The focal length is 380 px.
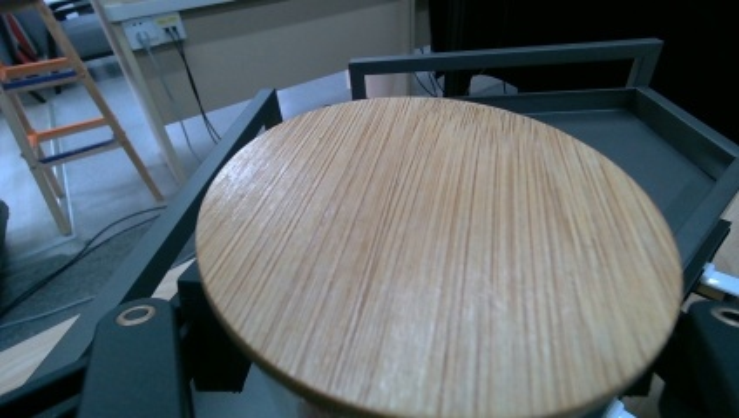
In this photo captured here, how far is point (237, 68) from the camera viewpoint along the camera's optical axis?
1634mm

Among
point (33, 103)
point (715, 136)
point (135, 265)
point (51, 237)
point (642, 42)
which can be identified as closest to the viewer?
point (135, 265)

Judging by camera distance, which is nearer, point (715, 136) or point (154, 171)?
point (715, 136)

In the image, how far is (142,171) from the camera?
5.766 ft

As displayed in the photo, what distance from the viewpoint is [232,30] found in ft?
5.075

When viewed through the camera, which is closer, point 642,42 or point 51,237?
point 642,42

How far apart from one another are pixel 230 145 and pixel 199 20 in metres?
1.570

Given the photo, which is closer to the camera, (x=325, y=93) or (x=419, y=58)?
(x=419, y=58)

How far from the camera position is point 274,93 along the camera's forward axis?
0.911 ft

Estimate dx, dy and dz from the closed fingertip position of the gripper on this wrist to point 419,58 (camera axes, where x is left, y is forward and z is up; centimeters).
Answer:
(-3.3, 20.9, 13.6)

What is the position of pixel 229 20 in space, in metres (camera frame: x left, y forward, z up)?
(0.567, 1.521, 0.766)

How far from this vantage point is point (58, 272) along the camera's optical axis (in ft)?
4.566

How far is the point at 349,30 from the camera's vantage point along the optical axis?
5.675 ft

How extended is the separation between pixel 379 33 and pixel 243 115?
1.743 meters

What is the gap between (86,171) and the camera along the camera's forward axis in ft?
6.487

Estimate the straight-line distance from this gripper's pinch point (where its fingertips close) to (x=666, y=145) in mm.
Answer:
271

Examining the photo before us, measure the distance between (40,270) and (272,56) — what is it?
4.056ft

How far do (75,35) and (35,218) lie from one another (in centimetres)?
204.3

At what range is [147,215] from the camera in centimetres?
163.5

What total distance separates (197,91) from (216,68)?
129 millimetres

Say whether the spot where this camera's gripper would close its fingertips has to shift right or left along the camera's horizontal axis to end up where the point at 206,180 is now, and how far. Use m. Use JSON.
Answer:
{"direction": "left", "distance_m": 0.088}

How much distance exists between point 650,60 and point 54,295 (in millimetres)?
1719

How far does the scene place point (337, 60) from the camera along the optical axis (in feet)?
5.846

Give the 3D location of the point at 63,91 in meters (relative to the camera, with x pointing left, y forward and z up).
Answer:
(2.387, 2.930, 0.921)

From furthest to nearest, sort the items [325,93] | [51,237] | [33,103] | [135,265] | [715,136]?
[33,103] > [325,93] > [51,237] > [715,136] > [135,265]

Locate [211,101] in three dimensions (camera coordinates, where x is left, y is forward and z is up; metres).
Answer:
(0.695, 1.663, 0.474)

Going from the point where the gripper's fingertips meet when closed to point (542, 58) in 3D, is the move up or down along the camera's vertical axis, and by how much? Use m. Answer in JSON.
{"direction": "up", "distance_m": 0.135}
